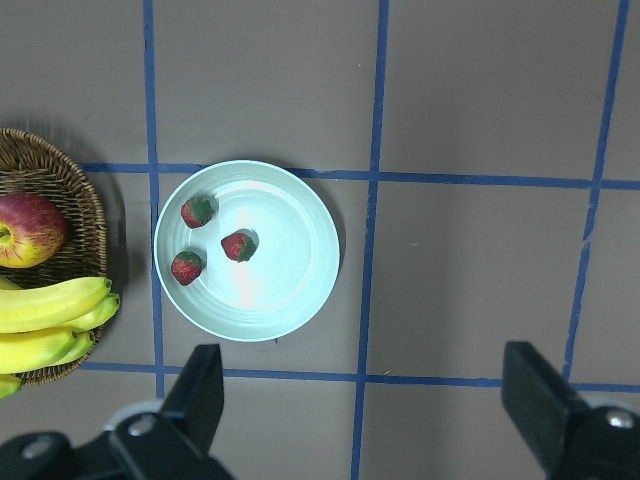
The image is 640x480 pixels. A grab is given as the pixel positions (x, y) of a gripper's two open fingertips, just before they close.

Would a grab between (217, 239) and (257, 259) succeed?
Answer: Yes

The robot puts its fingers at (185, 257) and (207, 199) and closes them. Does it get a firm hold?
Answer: No

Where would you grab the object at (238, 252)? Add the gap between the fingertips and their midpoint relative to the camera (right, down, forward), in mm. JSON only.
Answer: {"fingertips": [[221, 226], [261, 262]], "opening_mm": 58, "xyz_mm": [-94, 7, 508]}

